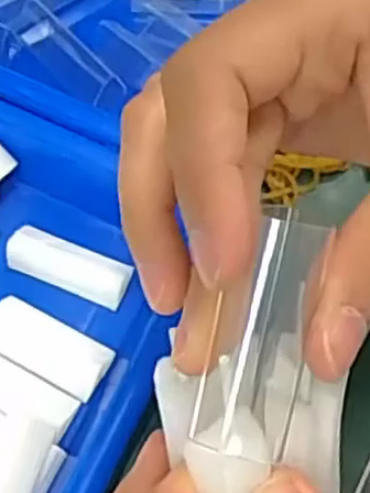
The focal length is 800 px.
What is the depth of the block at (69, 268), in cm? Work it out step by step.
Edge pixels: (7, 241), (126, 290)
Actual size ≈ 4.8 cm
Size in pixels = sqrt((126 - 7)^2 + (290 - 241)^2) = 129 px
Distance = focal length * actual size / size in pixels = 800 * 4.8 / 129 = 29.8 cm
